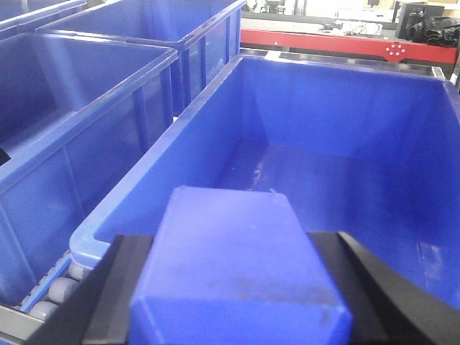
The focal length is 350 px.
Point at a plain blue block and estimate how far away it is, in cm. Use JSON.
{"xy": [235, 274], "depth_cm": 7.2}
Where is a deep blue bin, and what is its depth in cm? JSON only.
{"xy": [358, 143], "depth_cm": 64.2}
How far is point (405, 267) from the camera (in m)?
0.459
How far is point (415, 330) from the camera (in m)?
0.065
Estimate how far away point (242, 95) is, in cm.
65.1
